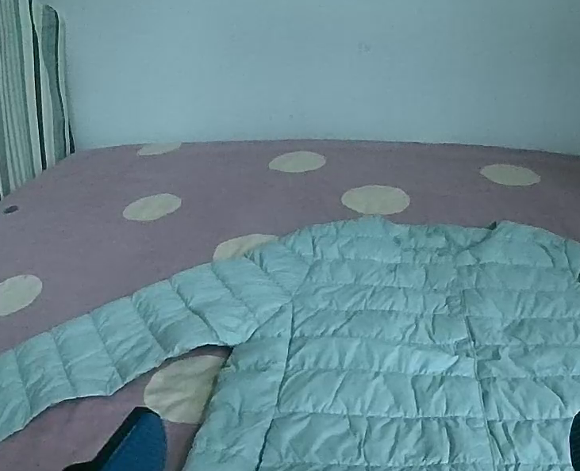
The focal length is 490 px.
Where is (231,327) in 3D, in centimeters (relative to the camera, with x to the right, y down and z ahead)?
(-6.1, 9.3, 49.5)

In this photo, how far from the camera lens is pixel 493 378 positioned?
0.40 metres

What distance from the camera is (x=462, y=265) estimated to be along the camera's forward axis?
0.57 metres

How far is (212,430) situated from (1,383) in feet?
0.87

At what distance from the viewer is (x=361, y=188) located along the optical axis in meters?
0.82

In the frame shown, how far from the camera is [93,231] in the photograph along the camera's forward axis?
782mm

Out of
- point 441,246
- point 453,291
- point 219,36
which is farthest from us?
point 219,36

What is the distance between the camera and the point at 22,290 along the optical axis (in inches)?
25.15

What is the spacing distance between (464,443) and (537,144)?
78.8 cm

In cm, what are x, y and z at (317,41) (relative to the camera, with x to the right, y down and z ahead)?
(4.7, -40.5, 96.6)

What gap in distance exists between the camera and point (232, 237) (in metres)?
0.71

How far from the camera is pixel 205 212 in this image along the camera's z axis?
794mm

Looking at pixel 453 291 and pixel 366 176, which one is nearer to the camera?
pixel 453 291

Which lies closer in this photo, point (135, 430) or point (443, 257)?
point (135, 430)

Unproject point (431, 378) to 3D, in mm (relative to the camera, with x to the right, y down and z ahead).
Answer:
(124, 127, 409)

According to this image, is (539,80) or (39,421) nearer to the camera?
(39,421)

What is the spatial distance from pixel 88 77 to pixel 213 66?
0.36m

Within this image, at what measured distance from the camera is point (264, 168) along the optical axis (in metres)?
0.94

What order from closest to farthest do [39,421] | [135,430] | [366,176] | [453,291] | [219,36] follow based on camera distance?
[135,430], [39,421], [453,291], [366,176], [219,36]

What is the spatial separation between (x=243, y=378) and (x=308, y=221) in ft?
1.12

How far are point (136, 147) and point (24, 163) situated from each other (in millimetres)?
291

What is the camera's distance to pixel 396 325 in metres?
0.48

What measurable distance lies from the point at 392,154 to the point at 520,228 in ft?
1.23
